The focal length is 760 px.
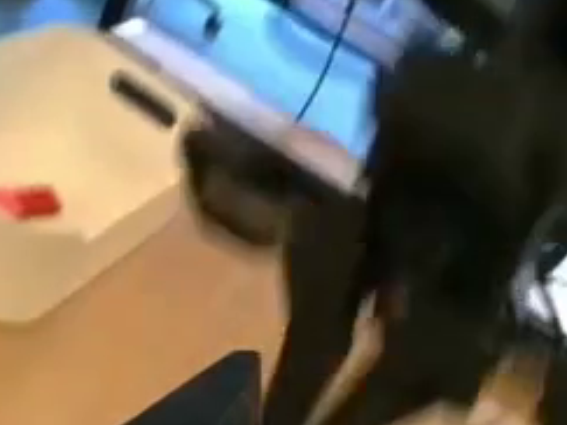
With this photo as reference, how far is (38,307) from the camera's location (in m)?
0.42

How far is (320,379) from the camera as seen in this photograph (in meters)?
0.23

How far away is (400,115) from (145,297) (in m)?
0.31

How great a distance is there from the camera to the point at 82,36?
54.4cm

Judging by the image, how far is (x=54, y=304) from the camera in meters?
0.44

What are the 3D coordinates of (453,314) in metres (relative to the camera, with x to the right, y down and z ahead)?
(0.052, 0.031, 0.225)

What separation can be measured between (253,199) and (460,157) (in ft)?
0.29

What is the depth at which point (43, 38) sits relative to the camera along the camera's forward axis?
1.699 ft

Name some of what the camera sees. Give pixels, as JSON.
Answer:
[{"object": "red eraser", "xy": [22, 199]}]

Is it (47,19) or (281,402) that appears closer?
(281,402)

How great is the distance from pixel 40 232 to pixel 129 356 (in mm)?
103

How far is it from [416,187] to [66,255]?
231 mm

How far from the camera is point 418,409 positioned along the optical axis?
0.23 m

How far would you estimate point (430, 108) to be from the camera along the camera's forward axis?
20.8 centimetres

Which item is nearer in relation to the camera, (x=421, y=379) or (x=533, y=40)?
(x=421, y=379)

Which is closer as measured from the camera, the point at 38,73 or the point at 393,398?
the point at 393,398

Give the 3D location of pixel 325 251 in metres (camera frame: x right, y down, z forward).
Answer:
(0.014, 0.012, 0.237)

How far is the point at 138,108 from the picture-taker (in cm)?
55.3
